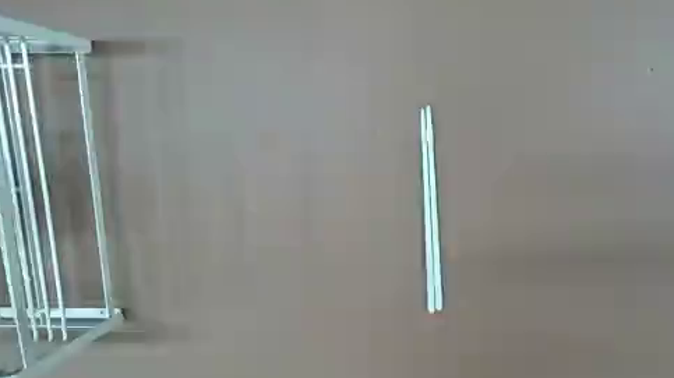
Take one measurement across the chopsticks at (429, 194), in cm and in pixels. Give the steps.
Real size ≈ 23.1 cm
Edge pixels: (425, 106), (435, 312)
Size in pixels = √((435 - 425)² + (312 - 106)²) = 206 px
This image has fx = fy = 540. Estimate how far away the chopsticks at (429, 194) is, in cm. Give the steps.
Depth = focal length × real size / size in pixels = 540 × 23.1 / 206 = 60.6 cm
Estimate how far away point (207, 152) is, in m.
0.596
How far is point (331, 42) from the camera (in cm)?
57.0
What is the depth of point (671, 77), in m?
0.569
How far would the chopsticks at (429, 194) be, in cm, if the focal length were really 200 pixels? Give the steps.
Depth = focal length × real size / size in pixels = 200 × 23.1 / 206 = 22.4 cm
